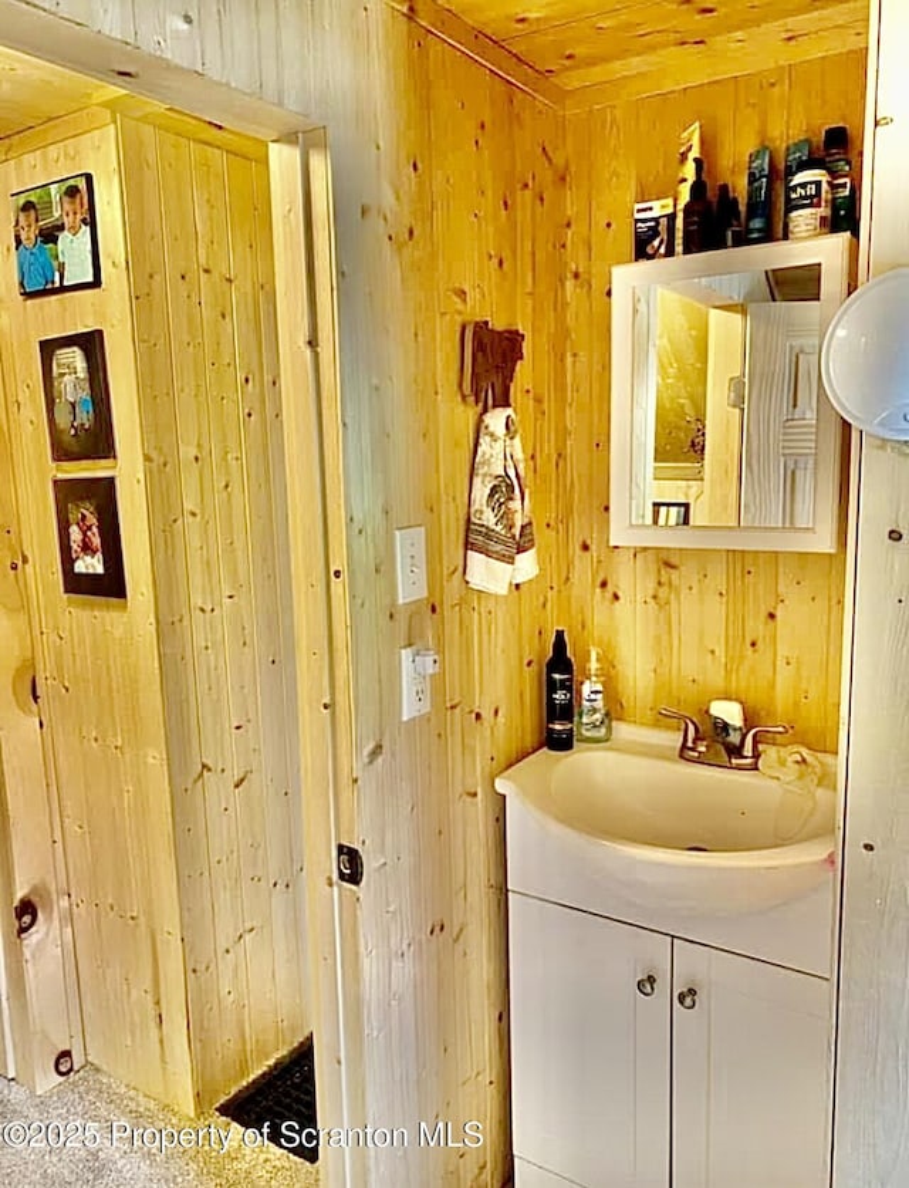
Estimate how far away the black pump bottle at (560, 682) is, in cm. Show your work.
Edges: (560, 628), (559, 752)
Actual size ≈ 27.3 cm
Apparent size = √((560 - 559)² + (752 - 628)²) = 124 px
Focal length ≈ 880 px
Depth = focal length · actual size / apparent size = 880 · 27.3 / 124 = 193.7 cm
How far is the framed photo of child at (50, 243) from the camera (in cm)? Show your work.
Edges: (51, 181), (61, 291)
Actual size ≈ 24.3 cm
Apparent size = √((61 - 51)² + (291 - 181)²) = 110 px
Depth = focal length · actual size / apparent size = 880 · 24.3 / 110 = 194.4 cm
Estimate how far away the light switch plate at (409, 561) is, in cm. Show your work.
Edges: (409, 527), (413, 603)
Actual size ≈ 13.3 cm
Apparent size = √((413 - 409)² + (603 - 527)²) = 76 px
Depth = focal length · actual size / apparent size = 880 · 13.3 / 76 = 154.0 cm
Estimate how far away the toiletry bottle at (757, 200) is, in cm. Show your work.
Edges: (761, 146), (757, 243)
Actual size ≈ 18.4 cm
Apparent size = √((761 - 757)² + (243 - 146)²) = 97 px
Depth = focal length · actual size / apparent size = 880 · 18.4 / 97 = 166.9 cm
